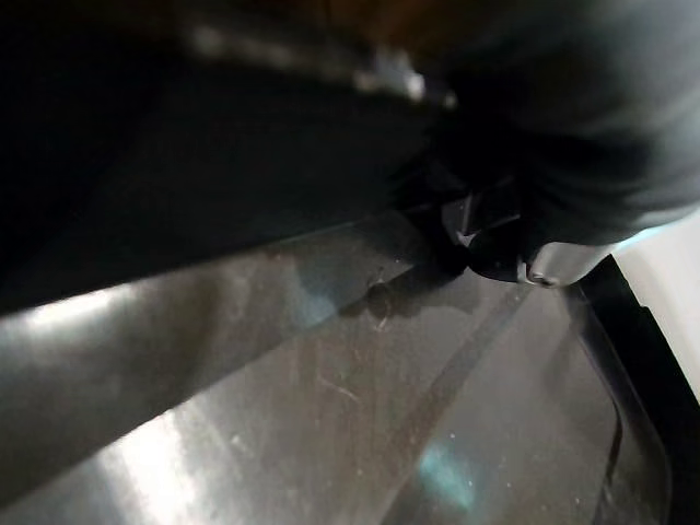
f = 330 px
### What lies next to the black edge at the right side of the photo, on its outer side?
A plain white area is next to the black edge.

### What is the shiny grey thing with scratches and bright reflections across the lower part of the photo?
It is a smooth, reflective metal-looking surface with scuffs and marks on it.

### Say whether the spot at (327, 416) is located less than 0.03 m from the camera that shot this. Write 1 for yes and 0 for no.
0

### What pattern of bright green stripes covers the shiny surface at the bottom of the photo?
There are no green stripes; it's plain grey with scratches and reflections.

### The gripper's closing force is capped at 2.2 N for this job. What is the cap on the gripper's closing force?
2.2 N

